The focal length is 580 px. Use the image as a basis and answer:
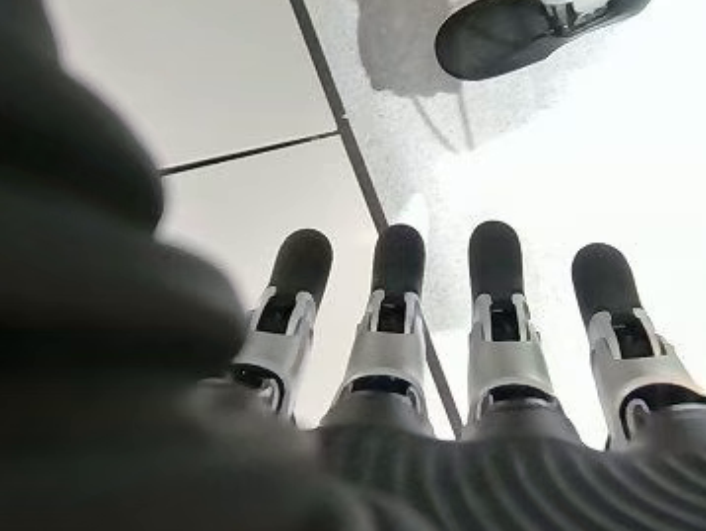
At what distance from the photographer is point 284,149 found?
410 millimetres

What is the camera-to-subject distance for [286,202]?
386 millimetres

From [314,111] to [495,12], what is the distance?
0.163m

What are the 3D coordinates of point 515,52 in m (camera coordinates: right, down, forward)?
(0.131, -0.172, 0.462)

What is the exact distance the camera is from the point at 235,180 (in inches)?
13.37

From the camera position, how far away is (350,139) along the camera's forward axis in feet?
1.767

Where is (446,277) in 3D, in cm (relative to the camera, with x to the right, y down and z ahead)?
(8.9, 1.1, 55.4)

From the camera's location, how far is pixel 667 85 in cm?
45.3

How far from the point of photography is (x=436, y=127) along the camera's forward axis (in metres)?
0.526

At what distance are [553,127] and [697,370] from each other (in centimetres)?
25.2

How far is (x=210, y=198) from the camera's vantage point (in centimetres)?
31.3

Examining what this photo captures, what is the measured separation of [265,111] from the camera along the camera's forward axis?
0.398 m

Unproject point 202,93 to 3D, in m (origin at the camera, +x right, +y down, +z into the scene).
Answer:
(-0.084, -0.096, 0.335)

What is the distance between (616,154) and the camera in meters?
0.477

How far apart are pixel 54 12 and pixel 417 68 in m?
0.329

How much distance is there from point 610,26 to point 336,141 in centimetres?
24.1

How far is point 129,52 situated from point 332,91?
0.258 metres

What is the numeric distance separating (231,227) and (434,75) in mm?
279
